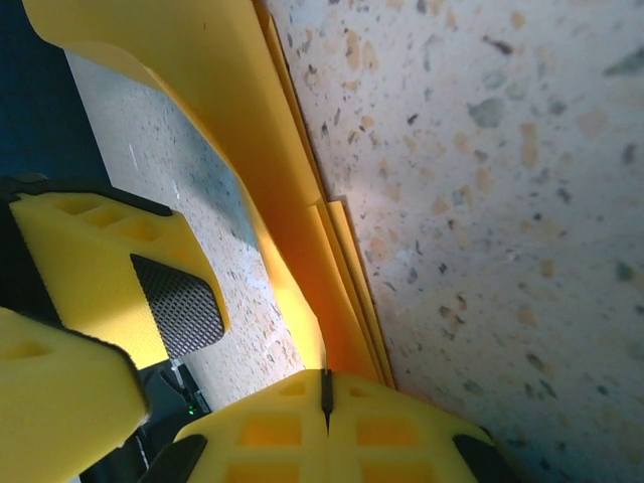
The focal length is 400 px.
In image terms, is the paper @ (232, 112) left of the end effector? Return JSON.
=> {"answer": true}
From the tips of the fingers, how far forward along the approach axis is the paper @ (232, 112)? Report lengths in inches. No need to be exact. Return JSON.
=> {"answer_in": 1}
